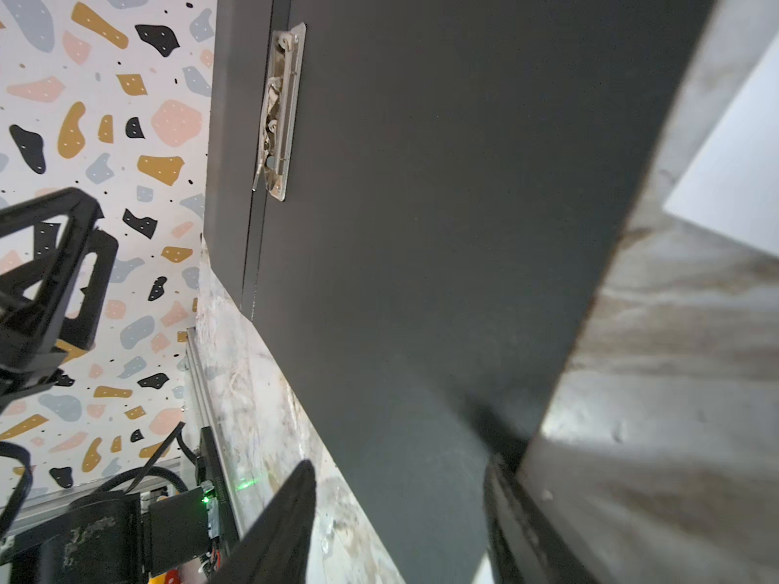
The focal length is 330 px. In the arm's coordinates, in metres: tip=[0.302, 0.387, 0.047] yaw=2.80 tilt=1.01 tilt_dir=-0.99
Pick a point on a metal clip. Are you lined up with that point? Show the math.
Metal clip: pixel (282, 88)
Spot straight below the gripper: (453, 453)
Gap right in the image ≈ -0.127 m
Gap up in the image ≈ 0.179 m
Image right, in the arm's axes = (cos(yaw), sin(yaw)) = (cos(2.80), sin(2.80)) = (-0.942, 0.335)
Image up, in the arm's axes = (-sin(yaw), cos(yaw)) = (-0.335, -0.942)
Move = gap right × image right + gap up × image up = -0.127 × (-0.942, 0.335) + 0.179 × (-0.335, -0.942) = (0.060, -0.211) m
New position = tip + move = (0.302, 0.387) + (0.060, -0.211) = (0.362, 0.176) m
Length of the move = √(0.060² + (-0.211)²) = 0.219 m
Lined up (within 0.02 m)? 0.219 ≥ 0.02, so no
